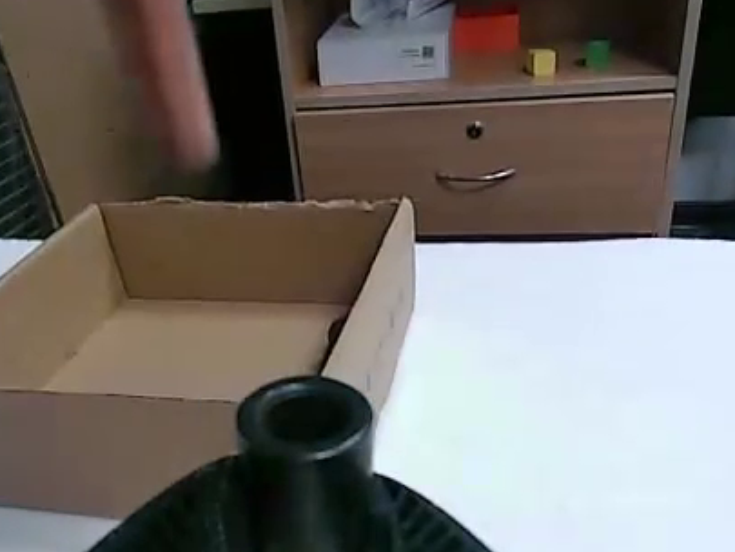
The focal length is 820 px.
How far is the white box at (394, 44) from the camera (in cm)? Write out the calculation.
Actual span ≈ 18.0 cm
Opposite edges: (318, 49), (449, 41)
Span in the image = √((449 − 318)² + (49 − 41)²) = 131 px
Depth = focal length × actual span ÷ span in the image = 820 × 18.0 ÷ 131 = 112.7 cm
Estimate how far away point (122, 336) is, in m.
0.383
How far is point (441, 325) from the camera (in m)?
0.368
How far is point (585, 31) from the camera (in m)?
1.243
